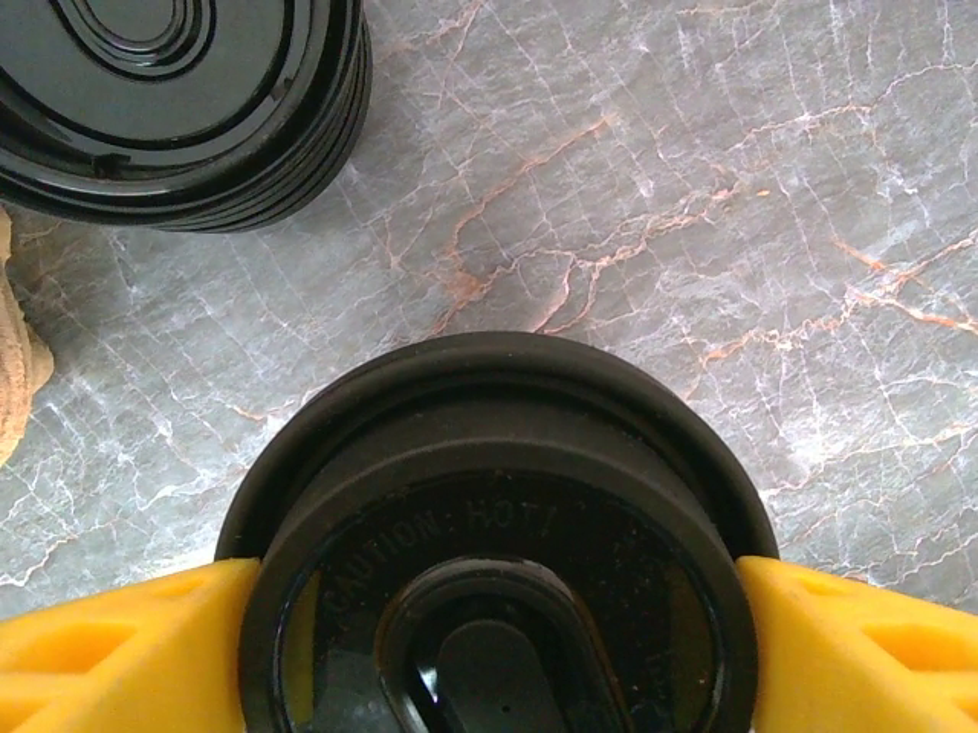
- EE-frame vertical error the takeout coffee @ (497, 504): up by 0.024 m
